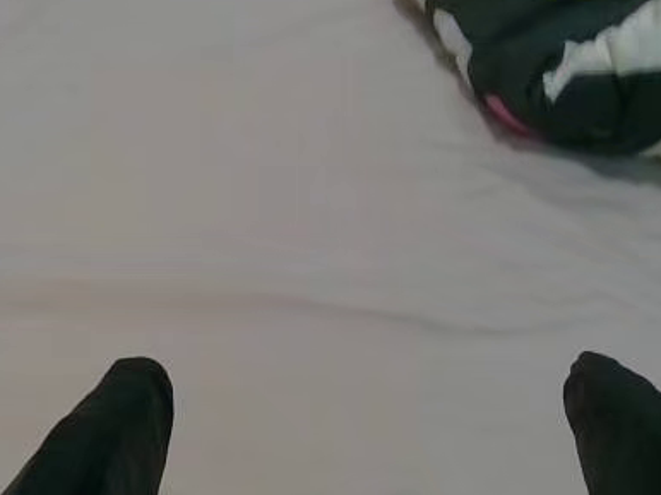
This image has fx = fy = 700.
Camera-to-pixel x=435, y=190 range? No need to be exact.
0.32 meters.
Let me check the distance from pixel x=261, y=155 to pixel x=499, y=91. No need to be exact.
0.12 meters.
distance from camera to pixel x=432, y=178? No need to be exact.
0.32 meters.
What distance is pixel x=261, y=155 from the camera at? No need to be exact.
0.33 meters.
